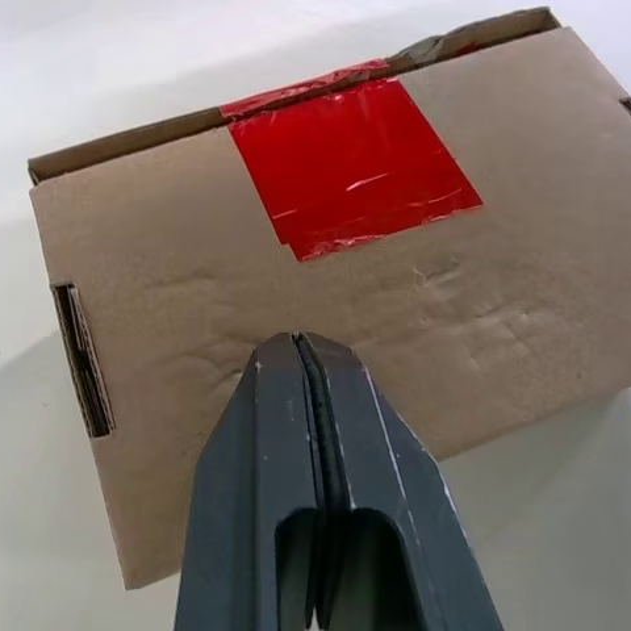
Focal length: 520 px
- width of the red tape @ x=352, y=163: 45 millimetres
